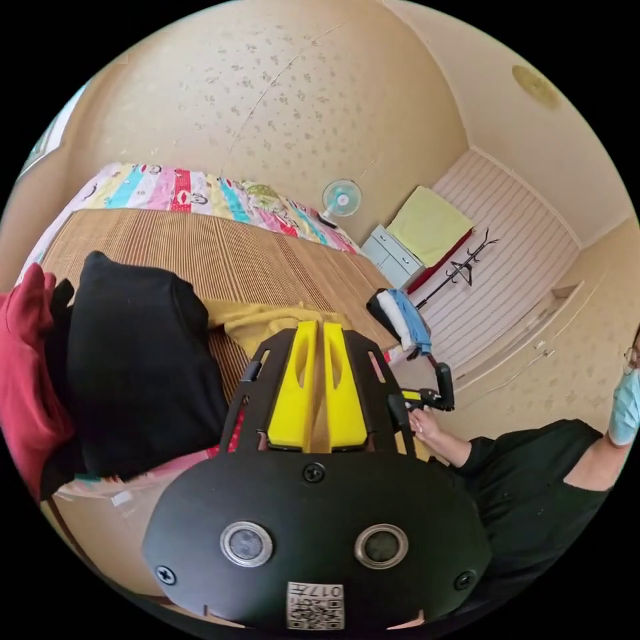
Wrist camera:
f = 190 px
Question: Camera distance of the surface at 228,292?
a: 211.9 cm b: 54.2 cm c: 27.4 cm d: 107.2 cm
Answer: b

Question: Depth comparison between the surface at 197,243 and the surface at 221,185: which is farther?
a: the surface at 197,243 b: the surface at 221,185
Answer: b

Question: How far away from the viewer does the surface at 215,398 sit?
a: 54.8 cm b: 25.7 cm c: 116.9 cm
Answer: b

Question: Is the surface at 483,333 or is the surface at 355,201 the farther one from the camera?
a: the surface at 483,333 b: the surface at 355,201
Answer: a

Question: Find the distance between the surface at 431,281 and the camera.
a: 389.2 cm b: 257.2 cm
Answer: b

